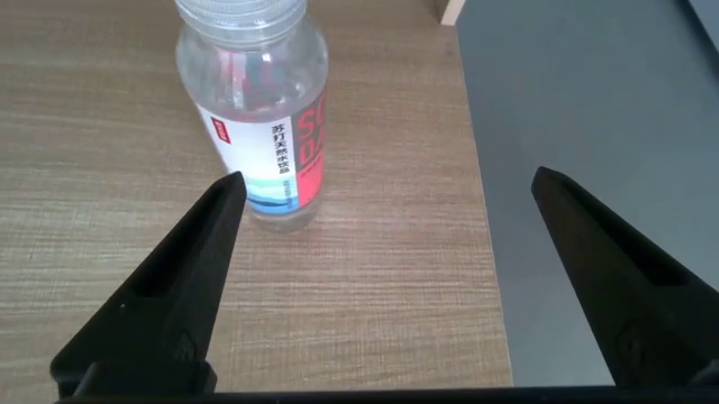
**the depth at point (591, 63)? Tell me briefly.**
Depth: 146.0 cm.

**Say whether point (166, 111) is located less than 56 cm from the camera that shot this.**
yes

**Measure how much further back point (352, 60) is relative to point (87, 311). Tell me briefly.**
It's 9.3 cm farther away.

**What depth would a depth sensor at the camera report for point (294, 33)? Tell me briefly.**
The camera is 11.2 cm from point (294, 33).

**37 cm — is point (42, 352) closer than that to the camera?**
yes

